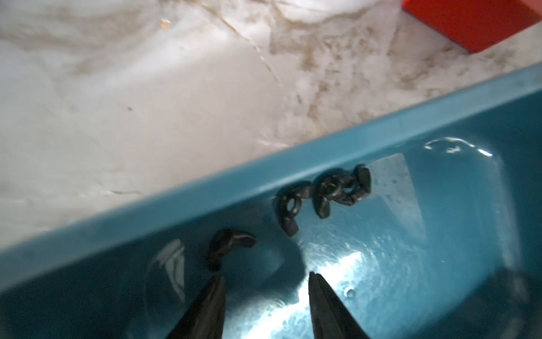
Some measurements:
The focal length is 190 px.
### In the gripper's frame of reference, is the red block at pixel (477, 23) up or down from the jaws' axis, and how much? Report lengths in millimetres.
109 millimetres up

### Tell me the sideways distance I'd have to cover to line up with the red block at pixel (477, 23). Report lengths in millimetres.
104 millimetres to the right

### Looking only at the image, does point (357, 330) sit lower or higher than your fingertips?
lower

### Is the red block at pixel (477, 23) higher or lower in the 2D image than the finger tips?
higher

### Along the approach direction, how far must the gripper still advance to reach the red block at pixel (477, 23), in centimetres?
5.5 centimetres

